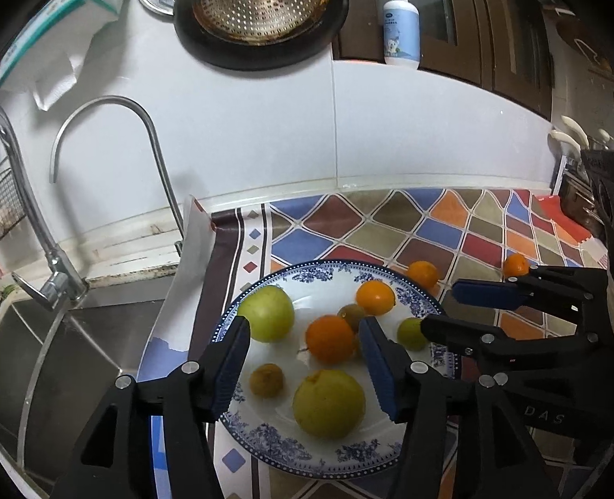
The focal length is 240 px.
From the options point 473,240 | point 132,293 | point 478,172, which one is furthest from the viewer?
point 478,172

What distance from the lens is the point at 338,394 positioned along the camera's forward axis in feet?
0.408

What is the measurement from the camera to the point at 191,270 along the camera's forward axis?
26.4 centimetres

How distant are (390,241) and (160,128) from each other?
0.372m

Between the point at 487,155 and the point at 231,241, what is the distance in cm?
52.6

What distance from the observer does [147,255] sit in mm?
348

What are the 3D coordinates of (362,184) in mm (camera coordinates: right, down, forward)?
(92, -108, 381)

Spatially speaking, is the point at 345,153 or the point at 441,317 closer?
the point at 441,317

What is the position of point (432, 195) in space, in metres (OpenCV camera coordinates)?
(0.219, -0.096, 0.375)

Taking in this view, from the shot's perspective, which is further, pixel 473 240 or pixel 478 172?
pixel 478 172

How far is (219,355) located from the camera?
0.086 metres

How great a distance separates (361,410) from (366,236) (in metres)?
0.250

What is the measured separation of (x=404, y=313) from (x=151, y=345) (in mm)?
254

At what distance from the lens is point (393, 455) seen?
110 millimetres

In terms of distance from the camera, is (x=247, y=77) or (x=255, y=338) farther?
(x=247, y=77)

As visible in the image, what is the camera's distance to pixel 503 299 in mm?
119

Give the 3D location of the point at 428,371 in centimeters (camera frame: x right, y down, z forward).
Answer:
(4.4, 4.3, 7.1)

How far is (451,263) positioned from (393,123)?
229mm

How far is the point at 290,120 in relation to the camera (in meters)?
0.309

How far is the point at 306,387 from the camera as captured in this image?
132 millimetres

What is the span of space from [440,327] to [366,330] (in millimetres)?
50

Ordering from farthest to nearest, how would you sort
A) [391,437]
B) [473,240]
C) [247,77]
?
[473,240] > [247,77] > [391,437]

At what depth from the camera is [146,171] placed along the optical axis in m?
0.304
